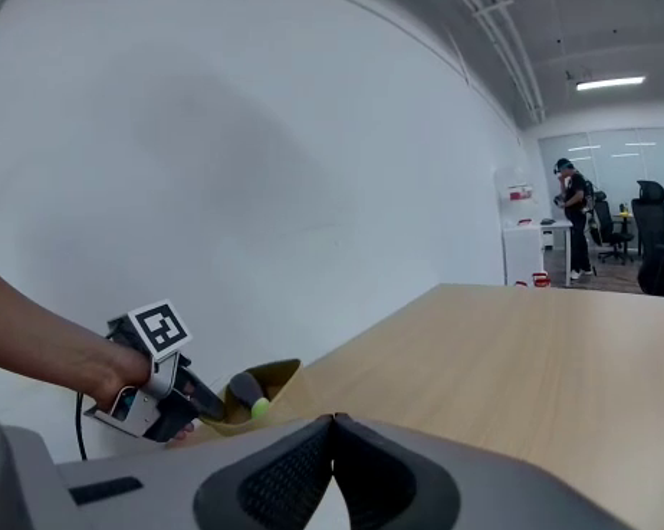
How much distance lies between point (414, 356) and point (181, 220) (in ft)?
1.67

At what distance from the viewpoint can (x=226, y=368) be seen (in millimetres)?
367

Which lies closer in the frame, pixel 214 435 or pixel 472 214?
pixel 214 435

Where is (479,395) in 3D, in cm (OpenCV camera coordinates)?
(21.6, 18.2, 23.9)

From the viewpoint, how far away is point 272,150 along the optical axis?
45.3 cm

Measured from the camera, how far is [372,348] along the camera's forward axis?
46.6 cm

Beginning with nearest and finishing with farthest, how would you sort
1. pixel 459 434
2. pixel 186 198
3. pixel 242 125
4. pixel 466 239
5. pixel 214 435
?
1. pixel 459 434
2. pixel 214 435
3. pixel 186 198
4. pixel 242 125
5. pixel 466 239

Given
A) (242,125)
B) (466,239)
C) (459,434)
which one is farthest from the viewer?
(466,239)

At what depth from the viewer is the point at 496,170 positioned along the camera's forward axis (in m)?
1.42

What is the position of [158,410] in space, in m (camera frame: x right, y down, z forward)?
(-0.203, 0.157, 0.175)

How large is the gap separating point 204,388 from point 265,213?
13.22 inches

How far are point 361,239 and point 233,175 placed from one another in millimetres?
339

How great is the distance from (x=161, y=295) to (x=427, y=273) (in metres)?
0.78

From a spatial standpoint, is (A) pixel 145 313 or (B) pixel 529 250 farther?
(B) pixel 529 250

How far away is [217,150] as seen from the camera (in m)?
0.39

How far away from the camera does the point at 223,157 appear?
0.39m

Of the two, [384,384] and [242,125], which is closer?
[384,384]

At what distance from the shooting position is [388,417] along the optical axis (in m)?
0.26

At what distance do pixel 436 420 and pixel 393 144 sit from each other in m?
0.77

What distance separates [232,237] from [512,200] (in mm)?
1761

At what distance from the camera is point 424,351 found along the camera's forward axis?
1.302 ft

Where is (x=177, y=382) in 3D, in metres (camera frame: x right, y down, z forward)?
(-0.191, 0.136, 0.207)

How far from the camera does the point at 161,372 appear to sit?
18.3 centimetres
